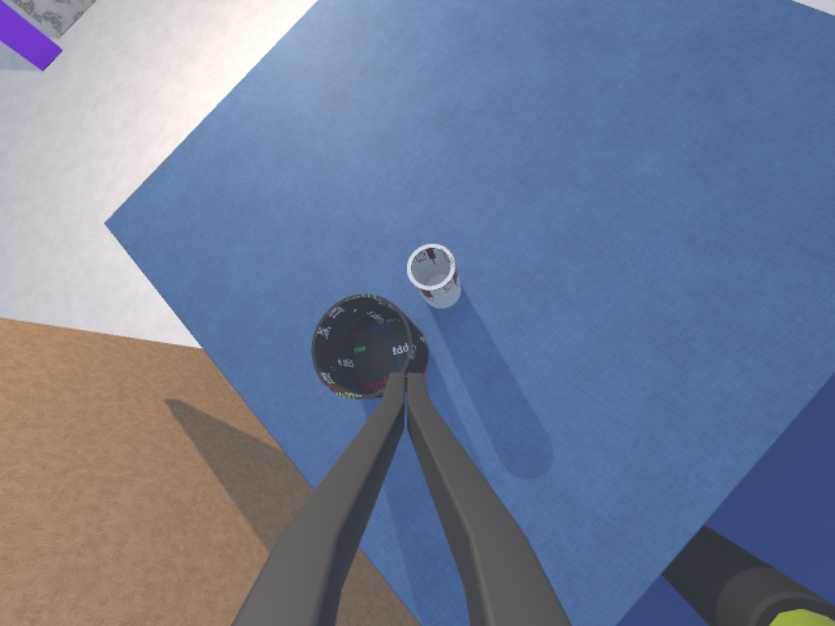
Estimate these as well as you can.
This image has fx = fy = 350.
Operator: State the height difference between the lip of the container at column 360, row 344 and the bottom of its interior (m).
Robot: 0.097 m
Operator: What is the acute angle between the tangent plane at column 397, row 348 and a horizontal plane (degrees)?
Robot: 0°
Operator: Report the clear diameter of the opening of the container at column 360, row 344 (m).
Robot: 0.096 m
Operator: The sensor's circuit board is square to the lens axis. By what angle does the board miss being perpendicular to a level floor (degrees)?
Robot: 73°
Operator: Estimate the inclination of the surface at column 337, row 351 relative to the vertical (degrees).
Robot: 1°
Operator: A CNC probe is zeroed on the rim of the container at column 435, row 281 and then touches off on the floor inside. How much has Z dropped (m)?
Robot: 0.082 m
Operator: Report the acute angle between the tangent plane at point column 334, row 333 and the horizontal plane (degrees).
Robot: 89°
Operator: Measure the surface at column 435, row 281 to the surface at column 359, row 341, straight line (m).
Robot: 0.123 m
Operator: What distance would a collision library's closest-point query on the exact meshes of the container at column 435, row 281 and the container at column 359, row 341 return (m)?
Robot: 0.029 m
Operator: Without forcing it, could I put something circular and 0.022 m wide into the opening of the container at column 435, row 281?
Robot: yes
